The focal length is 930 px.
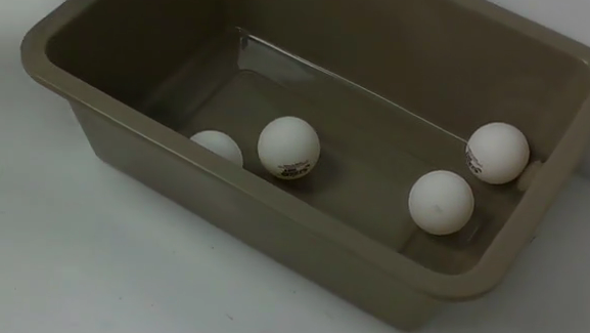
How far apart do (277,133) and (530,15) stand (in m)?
0.178

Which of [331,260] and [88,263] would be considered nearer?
[331,260]

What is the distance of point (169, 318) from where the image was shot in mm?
534

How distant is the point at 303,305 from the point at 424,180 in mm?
109

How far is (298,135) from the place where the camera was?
591 mm

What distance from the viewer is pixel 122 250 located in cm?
56.6

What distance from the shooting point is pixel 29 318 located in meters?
0.525

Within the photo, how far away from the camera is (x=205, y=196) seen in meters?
0.549

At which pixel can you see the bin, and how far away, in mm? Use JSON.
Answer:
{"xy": [243, 212], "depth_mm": 530}

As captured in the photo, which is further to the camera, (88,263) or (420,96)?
(420,96)

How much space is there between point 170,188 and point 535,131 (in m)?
0.240

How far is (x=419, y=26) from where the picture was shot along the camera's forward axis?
0.627 metres

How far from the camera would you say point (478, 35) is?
1.989 feet

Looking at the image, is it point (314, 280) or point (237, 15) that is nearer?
point (314, 280)

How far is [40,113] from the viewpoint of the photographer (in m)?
0.644

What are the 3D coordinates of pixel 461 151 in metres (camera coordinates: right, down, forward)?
(0.114, -0.010, 0.644)

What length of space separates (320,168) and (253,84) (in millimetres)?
94

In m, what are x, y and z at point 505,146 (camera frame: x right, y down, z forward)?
(0.133, -0.013, 0.595)
